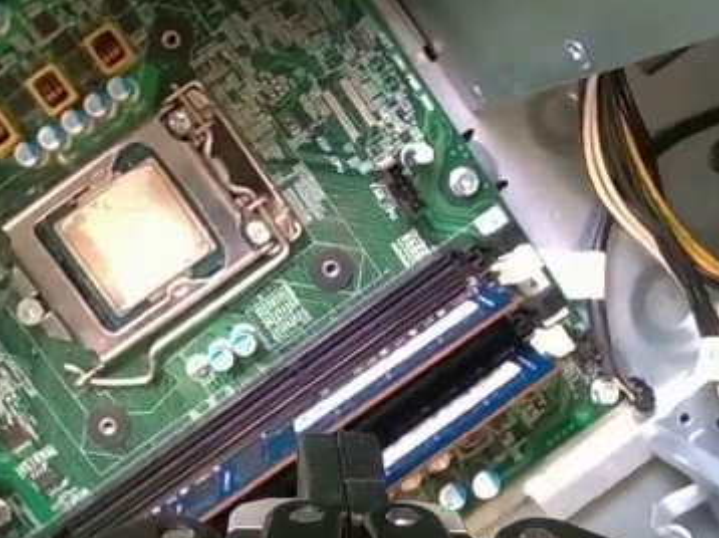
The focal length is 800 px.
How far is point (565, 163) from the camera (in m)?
0.230
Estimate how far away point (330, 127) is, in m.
0.216
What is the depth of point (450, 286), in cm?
21.4
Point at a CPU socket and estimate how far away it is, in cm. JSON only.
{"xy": [173, 223], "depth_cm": 21.0}
